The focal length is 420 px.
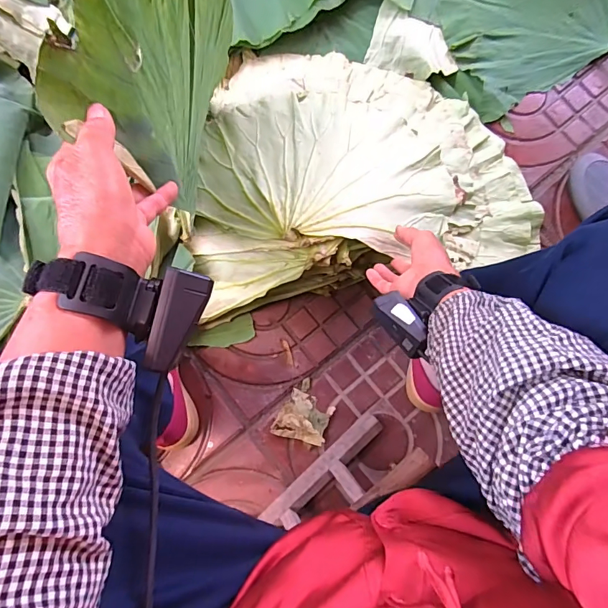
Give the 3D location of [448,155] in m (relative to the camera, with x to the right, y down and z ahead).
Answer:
(0.242, -0.247, 0.700)

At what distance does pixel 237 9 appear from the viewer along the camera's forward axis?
0.722 metres

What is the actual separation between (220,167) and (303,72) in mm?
231

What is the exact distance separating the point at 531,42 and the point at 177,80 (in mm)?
694

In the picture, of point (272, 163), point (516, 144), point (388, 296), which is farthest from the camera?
point (516, 144)

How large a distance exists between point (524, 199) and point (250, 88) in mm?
516

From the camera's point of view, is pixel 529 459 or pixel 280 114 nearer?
pixel 529 459

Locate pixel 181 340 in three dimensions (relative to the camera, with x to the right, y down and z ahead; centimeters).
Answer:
(-8.1, 2.4, 28.1)

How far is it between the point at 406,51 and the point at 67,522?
32.33 inches

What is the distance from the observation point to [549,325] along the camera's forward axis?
310 mm

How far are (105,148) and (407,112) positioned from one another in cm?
58.4

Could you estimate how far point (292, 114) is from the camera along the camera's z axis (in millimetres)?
702

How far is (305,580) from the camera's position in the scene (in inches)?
10.68

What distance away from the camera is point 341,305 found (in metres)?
0.725

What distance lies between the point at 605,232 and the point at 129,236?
0.342 metres

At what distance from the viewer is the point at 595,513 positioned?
172 millimetres

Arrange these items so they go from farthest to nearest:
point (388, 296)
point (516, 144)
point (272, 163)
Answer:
point (516, 144), point (272, 163), point (388, 296)

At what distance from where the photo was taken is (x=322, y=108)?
2.310 feet

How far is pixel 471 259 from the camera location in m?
0.689

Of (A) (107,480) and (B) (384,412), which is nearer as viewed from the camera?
(A) (107,480)

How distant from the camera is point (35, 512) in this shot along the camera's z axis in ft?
0.664

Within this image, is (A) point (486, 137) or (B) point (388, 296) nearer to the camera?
(B) point (388, 296)

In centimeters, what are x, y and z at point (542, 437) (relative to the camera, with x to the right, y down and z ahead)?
(14.2, 7.9, 25.0)
